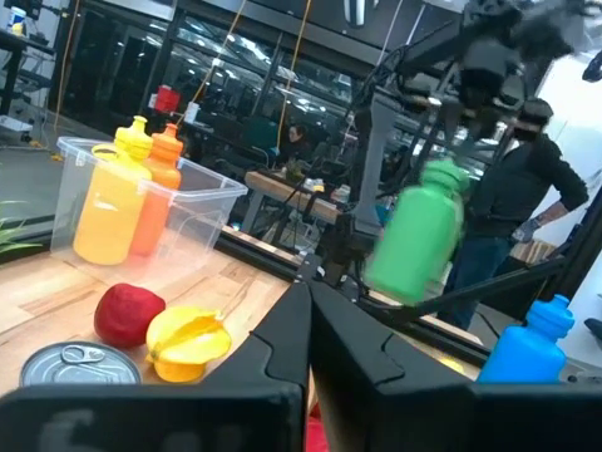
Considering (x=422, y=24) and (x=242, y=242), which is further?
(x=422, y=24)

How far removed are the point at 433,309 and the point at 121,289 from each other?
0.562m

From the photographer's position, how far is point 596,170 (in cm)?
436.4

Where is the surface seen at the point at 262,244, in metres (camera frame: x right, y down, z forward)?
(-0.088, 0.041, 0.918)

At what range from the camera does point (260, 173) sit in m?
2.135

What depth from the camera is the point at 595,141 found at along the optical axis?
14.258 ft

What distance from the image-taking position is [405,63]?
0.705 metres

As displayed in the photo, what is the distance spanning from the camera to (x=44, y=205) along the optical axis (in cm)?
275.1

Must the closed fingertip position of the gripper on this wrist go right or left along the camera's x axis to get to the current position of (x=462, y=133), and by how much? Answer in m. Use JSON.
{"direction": "right", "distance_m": 0.211}

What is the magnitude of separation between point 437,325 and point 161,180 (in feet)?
1.954

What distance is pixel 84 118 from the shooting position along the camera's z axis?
4.662m

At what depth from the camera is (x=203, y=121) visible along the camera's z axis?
179.84 inches

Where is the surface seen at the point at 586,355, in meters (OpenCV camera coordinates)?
(2.698, 1.231, 3.975)

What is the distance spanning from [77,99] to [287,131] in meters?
2.516

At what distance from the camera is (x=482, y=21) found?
579mm

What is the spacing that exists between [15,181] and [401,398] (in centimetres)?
363.4

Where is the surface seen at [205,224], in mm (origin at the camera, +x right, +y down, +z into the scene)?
(-142, -3, 592)

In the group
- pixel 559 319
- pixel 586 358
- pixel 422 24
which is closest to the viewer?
pixel 559 319

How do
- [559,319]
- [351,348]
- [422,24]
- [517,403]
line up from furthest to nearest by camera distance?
1. [422,24]
2. [559,319]
3. [351,348]
4. [517,403]

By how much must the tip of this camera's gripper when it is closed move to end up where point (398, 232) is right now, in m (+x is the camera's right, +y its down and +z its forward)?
(0.112, -0.012, 0.386)

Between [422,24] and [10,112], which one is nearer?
[10,112]

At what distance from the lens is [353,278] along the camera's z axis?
0.775 m

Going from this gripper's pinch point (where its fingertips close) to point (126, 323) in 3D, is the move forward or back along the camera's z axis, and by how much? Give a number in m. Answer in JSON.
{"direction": "forward", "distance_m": 0.262}

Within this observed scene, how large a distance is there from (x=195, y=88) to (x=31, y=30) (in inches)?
64.13

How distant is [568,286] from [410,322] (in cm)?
26.6

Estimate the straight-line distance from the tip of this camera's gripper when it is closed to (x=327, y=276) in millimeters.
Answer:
675

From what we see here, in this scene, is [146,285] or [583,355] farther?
[583,355]
